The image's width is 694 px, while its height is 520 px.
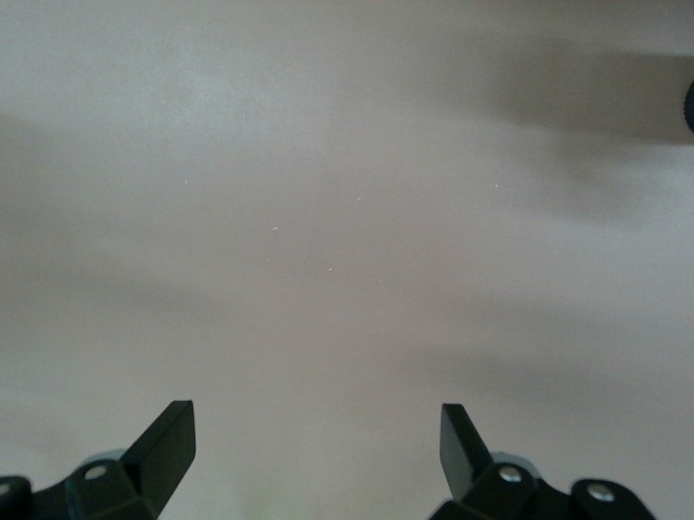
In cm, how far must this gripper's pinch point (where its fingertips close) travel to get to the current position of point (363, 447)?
48.8

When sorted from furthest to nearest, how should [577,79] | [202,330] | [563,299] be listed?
[202,330], [563,299], [577,79]

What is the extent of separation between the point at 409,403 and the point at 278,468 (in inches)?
8.77

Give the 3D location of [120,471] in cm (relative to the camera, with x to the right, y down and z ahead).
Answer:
(-6.2, 5.7, 11.2)

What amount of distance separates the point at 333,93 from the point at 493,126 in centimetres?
19.9

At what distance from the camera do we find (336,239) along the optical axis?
0.55 metres

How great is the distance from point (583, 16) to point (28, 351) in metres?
0.86

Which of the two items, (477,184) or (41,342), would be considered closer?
(477,184)

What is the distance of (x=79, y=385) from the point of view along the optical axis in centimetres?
62.0

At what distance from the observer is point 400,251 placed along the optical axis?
0.54 m

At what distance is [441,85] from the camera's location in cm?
50.2

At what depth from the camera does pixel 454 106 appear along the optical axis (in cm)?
50.5

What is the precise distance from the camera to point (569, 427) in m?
0.57

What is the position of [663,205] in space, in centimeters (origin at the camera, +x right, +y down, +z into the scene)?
(38.3, -6.9, 50.8)

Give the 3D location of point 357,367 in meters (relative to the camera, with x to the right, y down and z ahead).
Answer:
(0.010, 0.147, 0.580)

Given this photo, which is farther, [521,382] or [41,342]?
[41,342]

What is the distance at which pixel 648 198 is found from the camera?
508 mm

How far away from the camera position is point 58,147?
1.812ft

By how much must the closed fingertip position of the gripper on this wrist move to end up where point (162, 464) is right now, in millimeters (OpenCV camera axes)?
(-45, 0, -40)

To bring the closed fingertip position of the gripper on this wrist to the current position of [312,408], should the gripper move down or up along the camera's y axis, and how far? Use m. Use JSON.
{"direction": "down", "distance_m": 0.151}

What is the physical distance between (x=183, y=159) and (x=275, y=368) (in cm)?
30.8

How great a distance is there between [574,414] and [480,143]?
0.39m

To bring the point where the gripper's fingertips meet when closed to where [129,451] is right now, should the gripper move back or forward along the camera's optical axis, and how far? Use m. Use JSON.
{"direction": "back", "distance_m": 0.047}

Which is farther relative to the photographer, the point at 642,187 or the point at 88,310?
the point at 88,310

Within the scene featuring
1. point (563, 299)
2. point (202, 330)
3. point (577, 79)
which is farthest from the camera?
point (202, 330)

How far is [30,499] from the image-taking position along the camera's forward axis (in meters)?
0.10

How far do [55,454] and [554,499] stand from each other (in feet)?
2.57
